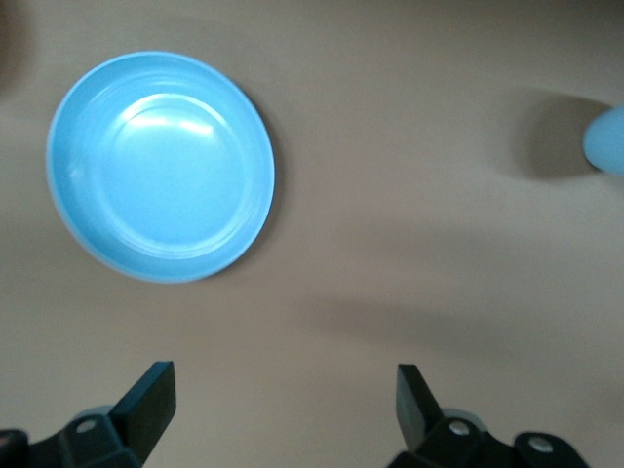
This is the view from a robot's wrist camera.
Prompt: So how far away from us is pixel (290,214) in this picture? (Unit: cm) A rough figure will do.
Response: approx. 36 cm

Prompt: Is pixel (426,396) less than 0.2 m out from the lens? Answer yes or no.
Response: yes

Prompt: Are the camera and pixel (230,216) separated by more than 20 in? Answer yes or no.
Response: no

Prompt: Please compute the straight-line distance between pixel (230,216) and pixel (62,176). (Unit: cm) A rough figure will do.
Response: approx. 15 cm

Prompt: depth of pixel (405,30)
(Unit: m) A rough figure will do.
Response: approx. 0.33 m

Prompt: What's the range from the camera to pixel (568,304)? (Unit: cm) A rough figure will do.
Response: approx. 38 cm

